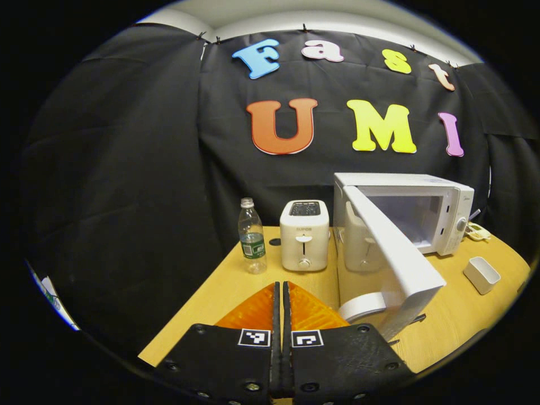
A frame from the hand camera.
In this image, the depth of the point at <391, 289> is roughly 84 millimetres.
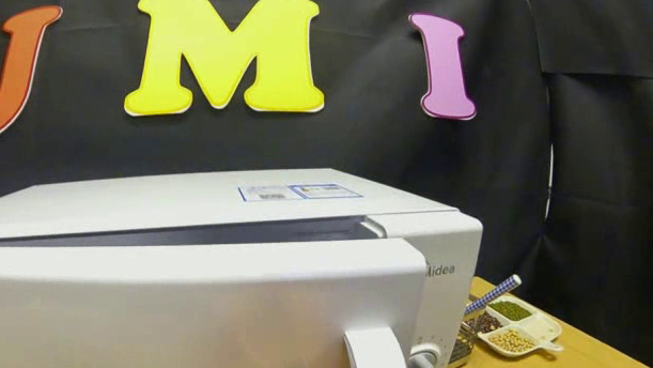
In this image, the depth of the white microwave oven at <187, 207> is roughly 190 millimetres.
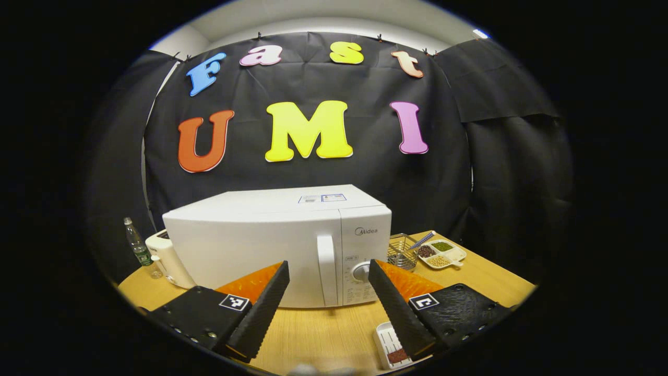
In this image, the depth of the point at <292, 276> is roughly 217 millimetres.
